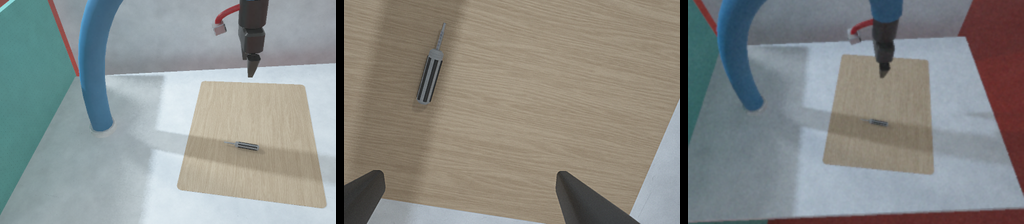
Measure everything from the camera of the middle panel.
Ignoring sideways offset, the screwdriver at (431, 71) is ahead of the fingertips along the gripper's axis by 219 millimetres.
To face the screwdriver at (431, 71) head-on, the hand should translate 66 millimetres to the left and 5 millimetres up.
